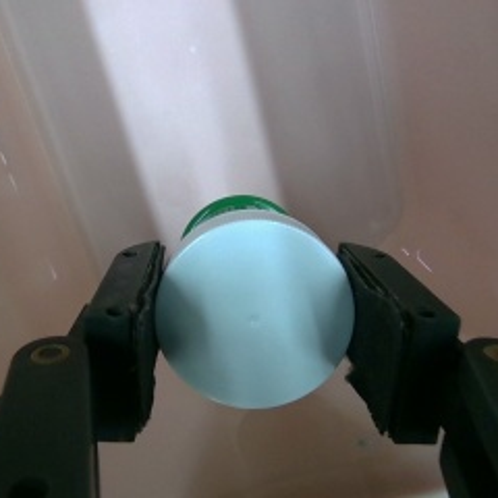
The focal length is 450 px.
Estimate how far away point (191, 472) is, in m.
0.247
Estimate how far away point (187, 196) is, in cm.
19.9
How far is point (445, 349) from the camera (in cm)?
7.1
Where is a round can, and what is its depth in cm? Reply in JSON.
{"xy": [247, 312], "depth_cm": 8.7}
